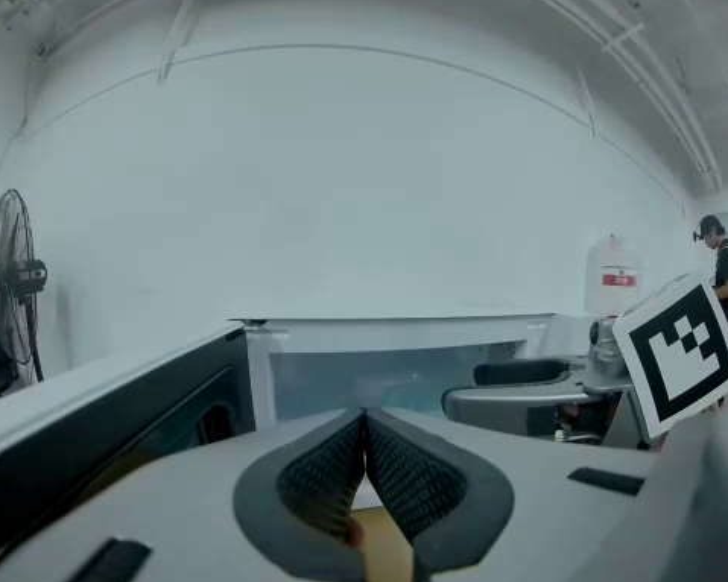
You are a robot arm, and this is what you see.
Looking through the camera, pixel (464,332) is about 21.0 cm away.
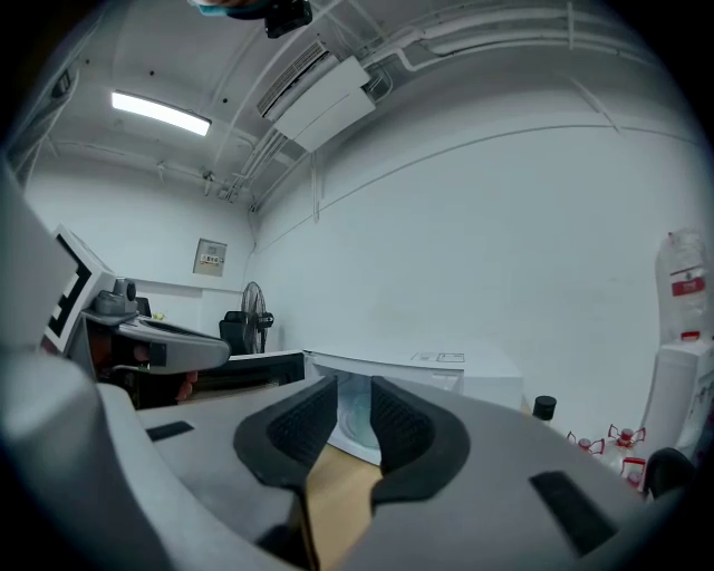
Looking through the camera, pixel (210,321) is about 191.2 cm away.
